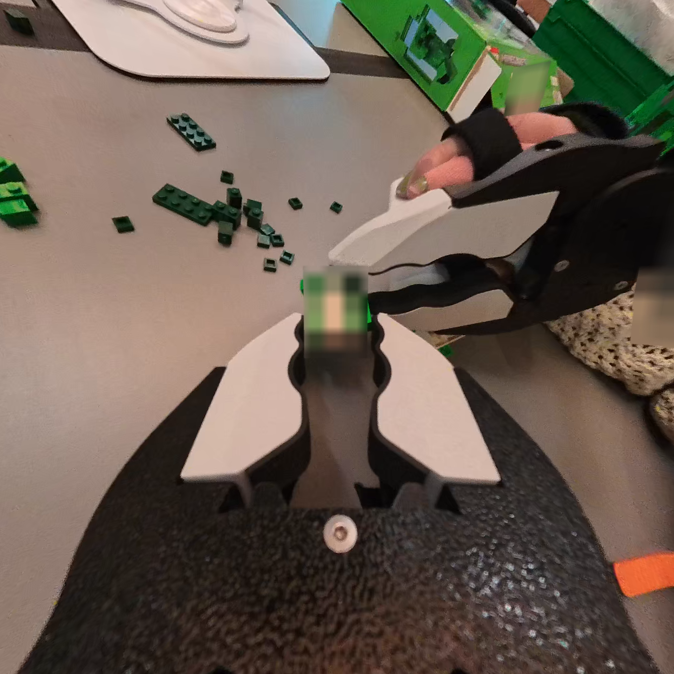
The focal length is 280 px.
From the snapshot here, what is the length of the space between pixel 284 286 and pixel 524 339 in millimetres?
205

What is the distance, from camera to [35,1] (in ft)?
0.672

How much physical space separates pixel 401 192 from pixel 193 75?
0.223 metres

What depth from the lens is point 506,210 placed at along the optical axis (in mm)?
111

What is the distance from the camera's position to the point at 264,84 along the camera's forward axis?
0.265 meters

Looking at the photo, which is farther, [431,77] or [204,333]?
[431,77]

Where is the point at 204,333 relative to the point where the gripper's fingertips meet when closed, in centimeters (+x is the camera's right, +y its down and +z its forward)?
(-6.9, 0.7, 0.3)

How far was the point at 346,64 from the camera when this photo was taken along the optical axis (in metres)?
0.347

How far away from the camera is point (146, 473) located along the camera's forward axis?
62 mm

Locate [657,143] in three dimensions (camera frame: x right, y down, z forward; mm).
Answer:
(111, -67, 98)

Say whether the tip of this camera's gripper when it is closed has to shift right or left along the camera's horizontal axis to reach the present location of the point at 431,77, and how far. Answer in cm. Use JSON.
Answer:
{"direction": "right", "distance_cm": 12.6}

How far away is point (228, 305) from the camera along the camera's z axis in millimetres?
158

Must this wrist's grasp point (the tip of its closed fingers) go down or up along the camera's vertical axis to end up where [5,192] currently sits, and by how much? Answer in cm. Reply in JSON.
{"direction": "up", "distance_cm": 5.8}

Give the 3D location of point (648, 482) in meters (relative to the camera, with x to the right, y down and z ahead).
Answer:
(0.240, 0.112, 0.218)

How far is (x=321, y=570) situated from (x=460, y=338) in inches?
7.76

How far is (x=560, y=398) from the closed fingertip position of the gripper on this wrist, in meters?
0.202

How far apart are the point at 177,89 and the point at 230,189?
4.67 inches

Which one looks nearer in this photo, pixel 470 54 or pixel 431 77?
pixel 470 54

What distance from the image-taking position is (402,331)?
0.113 meters

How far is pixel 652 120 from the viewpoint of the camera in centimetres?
26.8

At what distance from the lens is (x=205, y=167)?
196 mm

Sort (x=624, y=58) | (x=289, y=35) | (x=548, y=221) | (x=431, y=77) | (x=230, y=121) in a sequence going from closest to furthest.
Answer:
(x=548, y=221), (x=230, y=121), (x=289, y=35), (x=431, y=77), (x=624, y=58)

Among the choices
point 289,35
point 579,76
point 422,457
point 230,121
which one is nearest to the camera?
point 422,457

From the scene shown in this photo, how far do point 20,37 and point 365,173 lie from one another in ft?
0.826

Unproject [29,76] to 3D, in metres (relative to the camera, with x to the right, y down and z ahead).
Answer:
(-0.191, -0.162, 0.176)

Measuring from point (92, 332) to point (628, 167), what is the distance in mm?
227

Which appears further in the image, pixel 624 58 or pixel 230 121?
pixel 624 58
